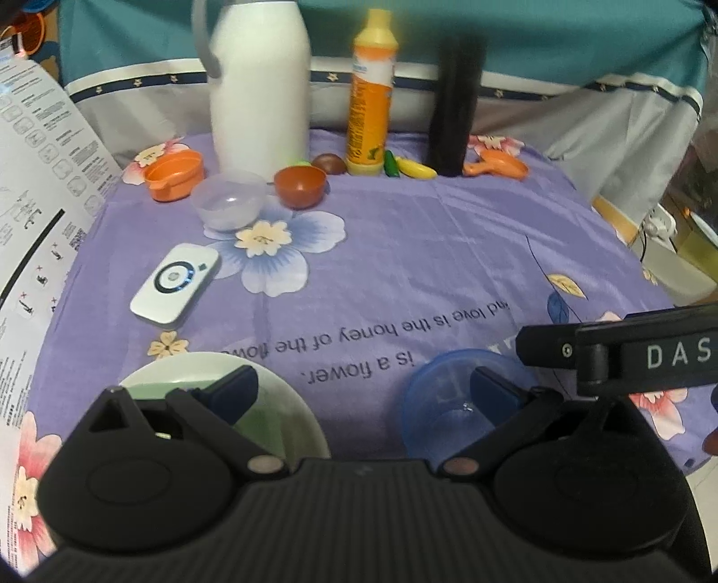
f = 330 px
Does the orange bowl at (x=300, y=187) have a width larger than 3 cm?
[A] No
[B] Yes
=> B
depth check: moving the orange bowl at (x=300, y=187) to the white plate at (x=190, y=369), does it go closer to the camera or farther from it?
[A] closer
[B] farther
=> A
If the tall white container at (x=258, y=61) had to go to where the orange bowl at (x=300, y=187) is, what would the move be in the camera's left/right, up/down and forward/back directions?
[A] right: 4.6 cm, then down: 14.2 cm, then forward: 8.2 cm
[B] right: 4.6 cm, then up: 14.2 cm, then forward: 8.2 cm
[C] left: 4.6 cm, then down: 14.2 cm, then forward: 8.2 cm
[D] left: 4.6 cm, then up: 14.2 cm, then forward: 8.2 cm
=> A
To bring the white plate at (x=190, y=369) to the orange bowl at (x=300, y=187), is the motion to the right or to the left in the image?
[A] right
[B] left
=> A
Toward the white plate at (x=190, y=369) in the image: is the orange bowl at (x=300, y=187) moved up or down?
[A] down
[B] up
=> A
